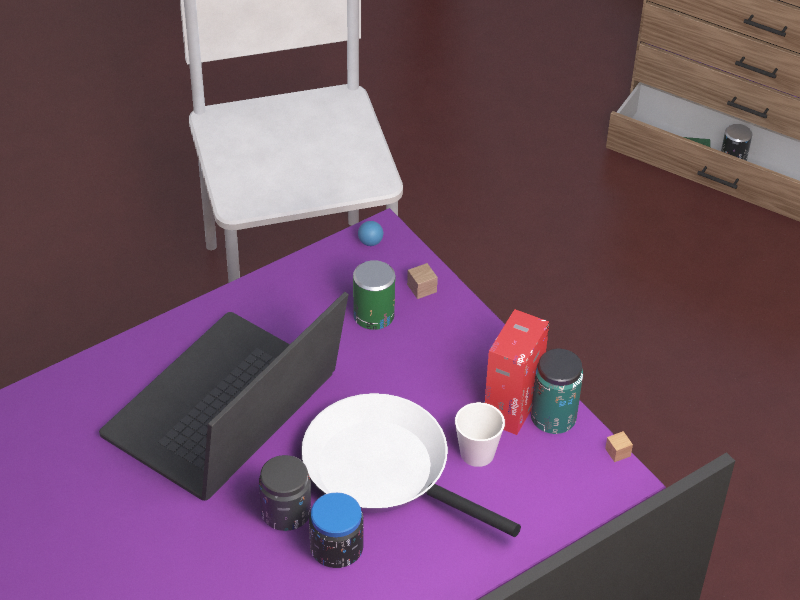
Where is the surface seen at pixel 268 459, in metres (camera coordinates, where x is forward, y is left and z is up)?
(2.846, 0.219, -0.266)

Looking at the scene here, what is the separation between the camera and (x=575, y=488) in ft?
9.24

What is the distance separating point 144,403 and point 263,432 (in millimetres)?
227

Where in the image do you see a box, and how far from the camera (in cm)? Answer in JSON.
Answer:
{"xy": [515, 367], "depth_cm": 277.3}

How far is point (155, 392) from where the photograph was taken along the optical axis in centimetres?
292.6

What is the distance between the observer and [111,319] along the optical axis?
4253mm

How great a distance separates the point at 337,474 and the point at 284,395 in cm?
15.7

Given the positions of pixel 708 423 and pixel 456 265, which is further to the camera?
pixel 456 265

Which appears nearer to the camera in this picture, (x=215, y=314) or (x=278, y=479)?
(x=278, y=479)

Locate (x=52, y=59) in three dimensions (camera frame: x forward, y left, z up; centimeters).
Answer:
(495.1, 100.9, 69.8)

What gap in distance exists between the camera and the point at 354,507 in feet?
8.73

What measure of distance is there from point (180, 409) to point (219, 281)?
146.9cm

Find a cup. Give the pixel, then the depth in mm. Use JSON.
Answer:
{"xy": [479, 432], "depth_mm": 2866}

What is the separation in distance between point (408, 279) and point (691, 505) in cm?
73.6

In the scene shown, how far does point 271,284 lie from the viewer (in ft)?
10.25

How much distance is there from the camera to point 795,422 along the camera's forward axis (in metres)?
4.06

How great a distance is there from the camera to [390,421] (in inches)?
114.10

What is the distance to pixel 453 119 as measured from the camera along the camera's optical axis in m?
4.80

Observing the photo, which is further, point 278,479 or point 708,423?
point 708,423
